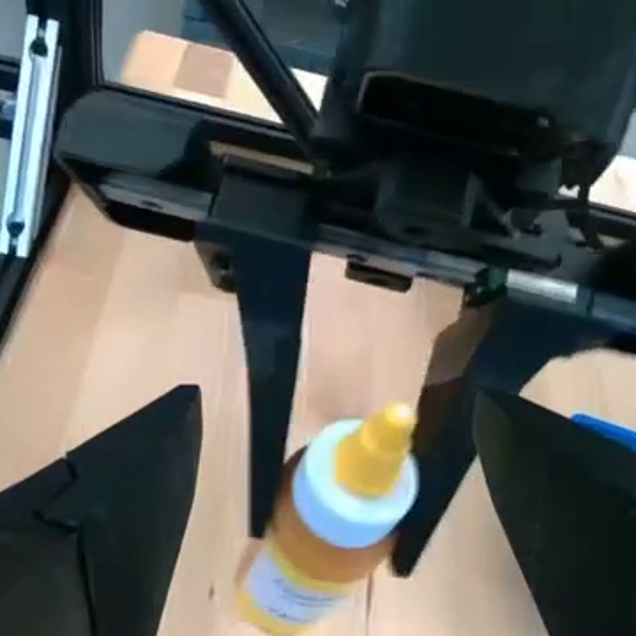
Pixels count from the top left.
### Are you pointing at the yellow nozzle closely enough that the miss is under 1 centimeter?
no

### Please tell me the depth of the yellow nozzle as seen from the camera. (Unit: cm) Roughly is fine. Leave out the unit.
13

